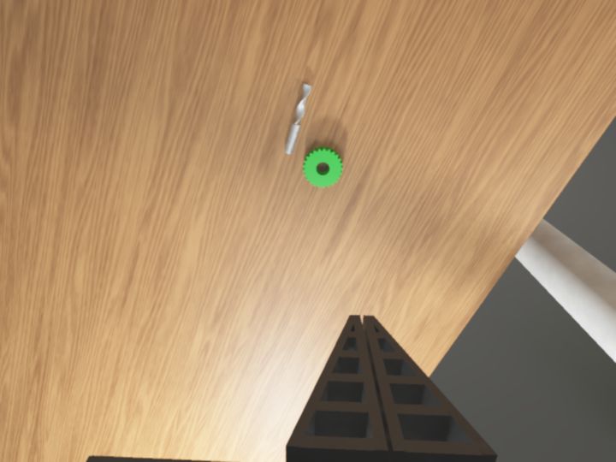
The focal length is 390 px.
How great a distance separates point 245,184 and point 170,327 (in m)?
0.237

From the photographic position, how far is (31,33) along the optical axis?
0.396 metres

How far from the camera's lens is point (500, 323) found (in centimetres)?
153.8

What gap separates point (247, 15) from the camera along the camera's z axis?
38.2 cm

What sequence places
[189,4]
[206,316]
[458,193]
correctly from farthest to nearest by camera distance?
[206,316] > [458,193] > [189,4]

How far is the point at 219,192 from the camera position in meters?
0.458

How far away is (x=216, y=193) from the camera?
1.505ft

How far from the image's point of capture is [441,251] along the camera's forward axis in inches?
18.86

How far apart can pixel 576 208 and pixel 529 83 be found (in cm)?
116.3

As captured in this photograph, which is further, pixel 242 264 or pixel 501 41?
pixel 242 264

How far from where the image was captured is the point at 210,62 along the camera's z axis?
401mm

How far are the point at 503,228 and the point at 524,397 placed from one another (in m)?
1.582

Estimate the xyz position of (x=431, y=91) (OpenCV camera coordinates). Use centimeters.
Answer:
(12.7, -14.3, 40.5)

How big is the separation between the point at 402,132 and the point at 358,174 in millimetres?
65

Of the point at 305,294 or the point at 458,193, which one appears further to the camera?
the point at 305,294

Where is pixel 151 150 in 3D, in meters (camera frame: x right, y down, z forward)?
(-0.176, -0.091, 0.440)

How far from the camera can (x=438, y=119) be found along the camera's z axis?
416mm

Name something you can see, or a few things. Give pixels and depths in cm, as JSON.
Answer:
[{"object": "gear", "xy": [322, 157], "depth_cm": 42.2}]
